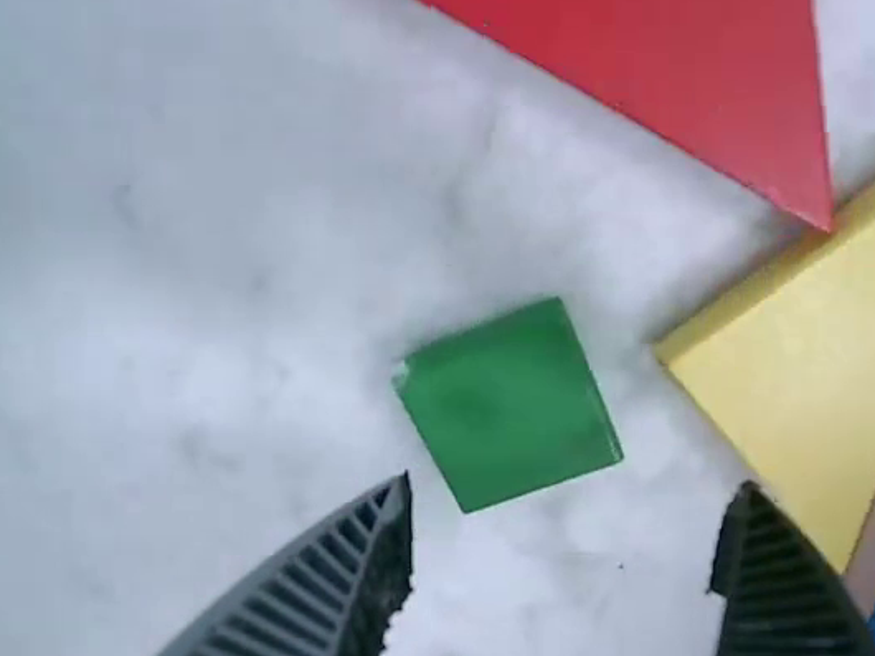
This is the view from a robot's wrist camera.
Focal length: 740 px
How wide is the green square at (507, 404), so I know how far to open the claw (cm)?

3.5 cm.

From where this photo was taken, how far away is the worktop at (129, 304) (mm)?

142 mm.

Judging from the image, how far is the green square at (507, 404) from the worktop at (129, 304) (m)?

0.074 m.

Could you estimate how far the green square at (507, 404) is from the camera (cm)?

14.0 cm.

